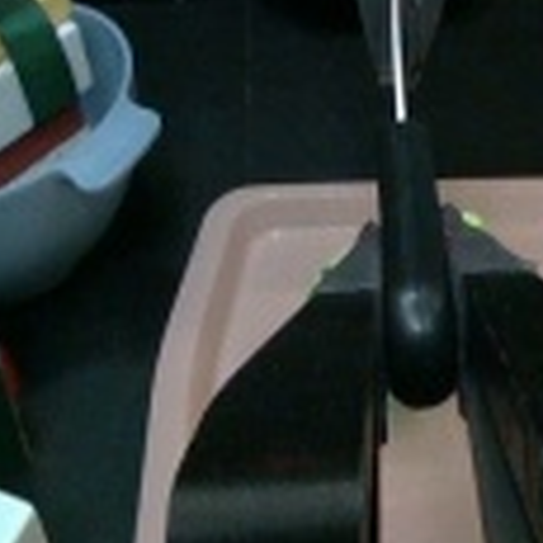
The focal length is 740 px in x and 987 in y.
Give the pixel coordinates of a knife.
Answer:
(398, 11)

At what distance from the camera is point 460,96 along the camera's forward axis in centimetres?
38.7

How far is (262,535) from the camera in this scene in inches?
2.95

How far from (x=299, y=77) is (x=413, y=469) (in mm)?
209

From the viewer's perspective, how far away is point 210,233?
32.5cm

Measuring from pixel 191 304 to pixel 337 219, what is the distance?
0.074 meters

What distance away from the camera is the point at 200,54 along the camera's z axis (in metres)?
0.441

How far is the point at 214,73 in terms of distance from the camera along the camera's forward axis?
42.6 centimetres

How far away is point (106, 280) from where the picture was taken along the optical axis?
330 mm

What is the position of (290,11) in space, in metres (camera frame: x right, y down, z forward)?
(0.011, -0.122, 0.458)

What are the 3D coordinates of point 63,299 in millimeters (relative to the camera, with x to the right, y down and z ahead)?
(-84, 8, 326)

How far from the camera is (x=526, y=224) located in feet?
1.044

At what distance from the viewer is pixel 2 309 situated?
1.050 ft
